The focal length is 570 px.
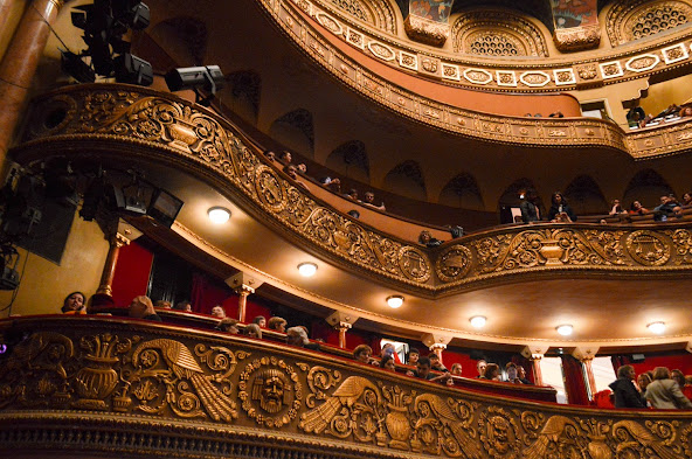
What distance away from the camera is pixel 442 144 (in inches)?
486

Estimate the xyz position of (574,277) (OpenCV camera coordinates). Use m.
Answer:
(3.66, 0.77, 9.04)

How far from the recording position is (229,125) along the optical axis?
736 cm

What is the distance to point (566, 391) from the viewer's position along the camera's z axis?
11.5 meters

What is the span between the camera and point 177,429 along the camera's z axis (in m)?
4.29

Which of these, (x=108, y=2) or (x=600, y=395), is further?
(x=600, y=395)

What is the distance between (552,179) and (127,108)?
10031 mm

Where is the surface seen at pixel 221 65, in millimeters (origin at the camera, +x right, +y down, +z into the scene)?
(-2157, -2839, 9951)

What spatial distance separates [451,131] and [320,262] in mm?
4876

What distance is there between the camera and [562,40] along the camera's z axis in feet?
53.2

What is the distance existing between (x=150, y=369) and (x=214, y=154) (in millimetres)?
3185

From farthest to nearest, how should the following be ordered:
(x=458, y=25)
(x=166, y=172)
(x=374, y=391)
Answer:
(x=458, y=25) → (x=166, y=172) → (x=374, y=391)

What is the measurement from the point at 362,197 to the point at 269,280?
3.85 meters

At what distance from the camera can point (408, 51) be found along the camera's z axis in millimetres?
14987

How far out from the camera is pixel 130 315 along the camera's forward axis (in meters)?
5.01

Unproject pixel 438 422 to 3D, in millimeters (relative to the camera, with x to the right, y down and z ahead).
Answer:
(951, 1971, 5801)

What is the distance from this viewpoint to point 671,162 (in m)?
12.9

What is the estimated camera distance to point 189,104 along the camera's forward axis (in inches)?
274

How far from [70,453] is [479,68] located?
14.0 metres

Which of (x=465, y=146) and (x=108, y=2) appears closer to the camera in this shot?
(x=108, y=2)

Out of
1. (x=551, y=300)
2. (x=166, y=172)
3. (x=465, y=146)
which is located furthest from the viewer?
(x=465, y=146)

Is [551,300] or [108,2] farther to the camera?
[551,300]

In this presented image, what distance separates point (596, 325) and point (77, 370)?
9.31 meters
